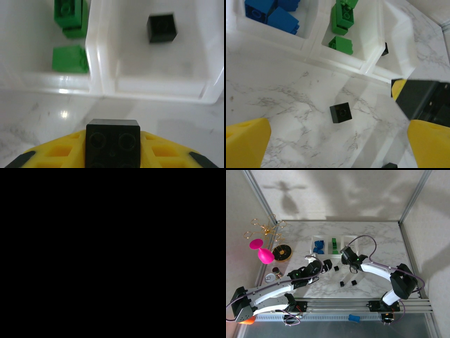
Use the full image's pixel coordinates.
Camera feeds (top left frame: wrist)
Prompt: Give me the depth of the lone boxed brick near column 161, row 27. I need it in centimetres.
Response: Estimated at 17.4 cm.

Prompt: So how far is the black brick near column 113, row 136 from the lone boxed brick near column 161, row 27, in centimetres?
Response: Straight line: 15.4 cm.

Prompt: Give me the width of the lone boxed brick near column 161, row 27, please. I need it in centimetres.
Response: 3.5 cm or so.

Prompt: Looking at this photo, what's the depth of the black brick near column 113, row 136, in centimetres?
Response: Looks like 7.6 cm.

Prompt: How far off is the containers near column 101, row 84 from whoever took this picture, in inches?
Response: Estimated at 5.8 in.

